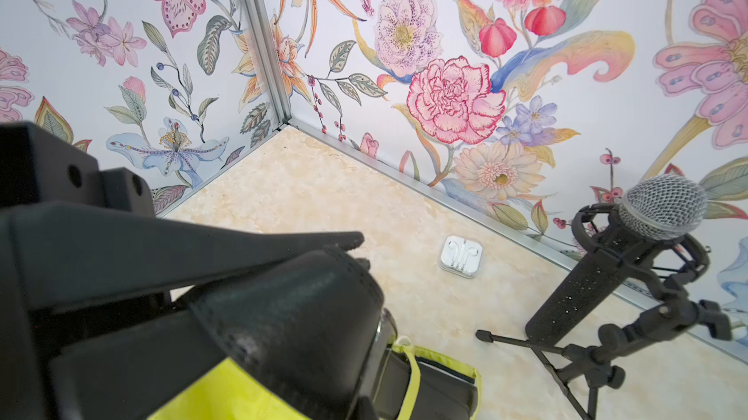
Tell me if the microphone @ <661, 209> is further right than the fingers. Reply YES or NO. YES.
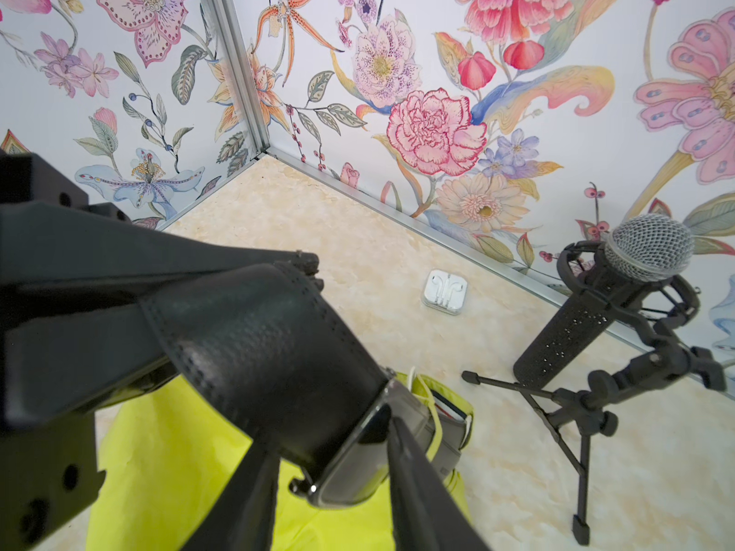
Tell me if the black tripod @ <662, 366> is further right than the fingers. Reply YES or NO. YES.
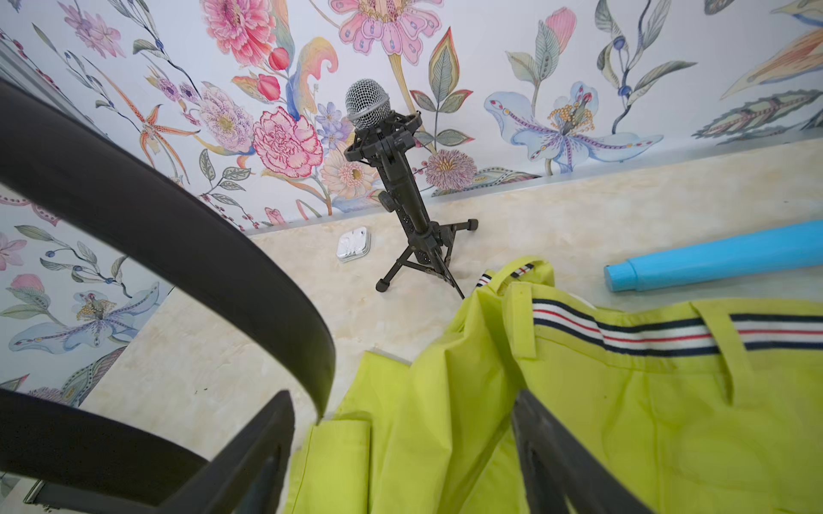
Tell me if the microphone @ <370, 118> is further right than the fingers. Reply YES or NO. NO.
